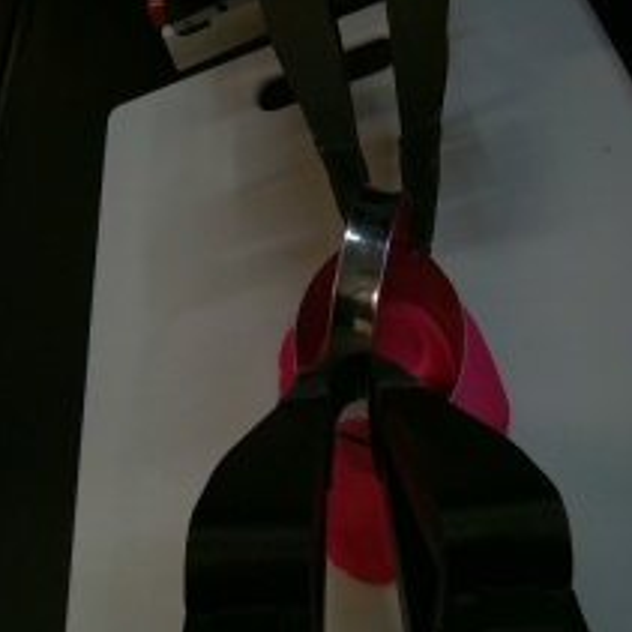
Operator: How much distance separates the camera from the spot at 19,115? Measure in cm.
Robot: Looks like 32.8 cm.
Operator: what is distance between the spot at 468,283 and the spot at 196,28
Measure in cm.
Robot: Around 20.5 cm, point to point.
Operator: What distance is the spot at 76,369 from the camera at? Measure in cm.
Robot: Maybe 23.6 cm.
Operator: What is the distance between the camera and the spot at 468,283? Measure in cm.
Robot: Somewhere near 20.2 cm.
